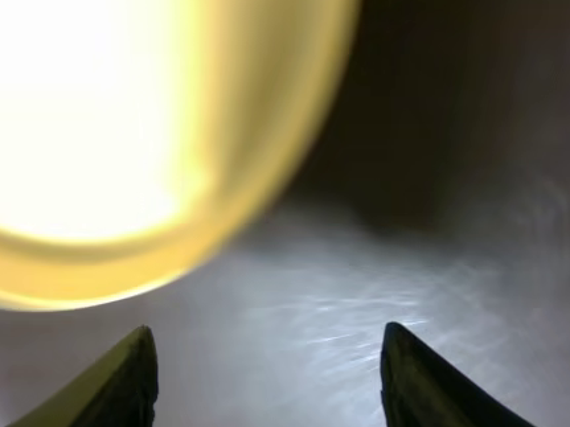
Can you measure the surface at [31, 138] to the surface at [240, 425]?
117 mm
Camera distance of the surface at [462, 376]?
71 mm
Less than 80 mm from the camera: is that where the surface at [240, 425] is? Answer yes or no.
no
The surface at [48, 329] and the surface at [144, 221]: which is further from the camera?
the surface at [48, 329]
